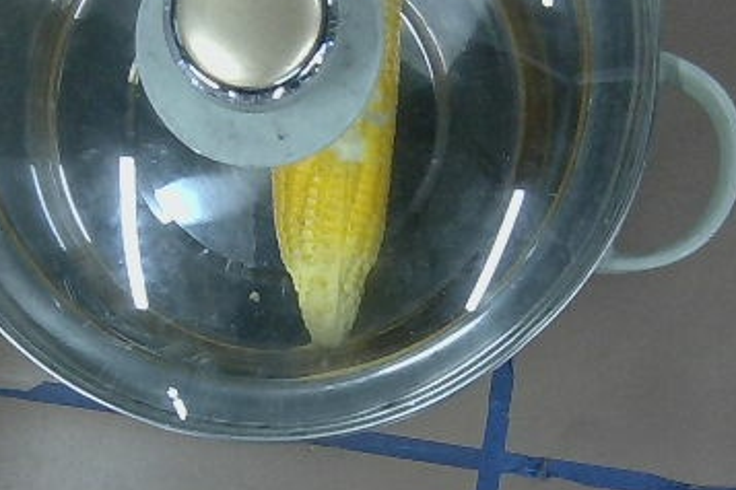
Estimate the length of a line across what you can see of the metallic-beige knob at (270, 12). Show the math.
True span: about 3.7 cm
Edge pixels: (174, 12), (324, 12)
Span in pixels = 324 - 174 = 150 px
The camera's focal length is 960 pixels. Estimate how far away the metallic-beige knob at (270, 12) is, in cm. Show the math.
Depth = focal length * true span / span in pixels = 960 * 3.7 / 150 = 23.7 cm
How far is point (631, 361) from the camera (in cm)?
42.8
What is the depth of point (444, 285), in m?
0.380
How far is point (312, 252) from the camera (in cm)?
35.0
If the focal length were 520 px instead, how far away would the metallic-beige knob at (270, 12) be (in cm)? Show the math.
Depth = focal length * true span / span in pixels = 520 * 3.7 / 150 = 12.8 cm
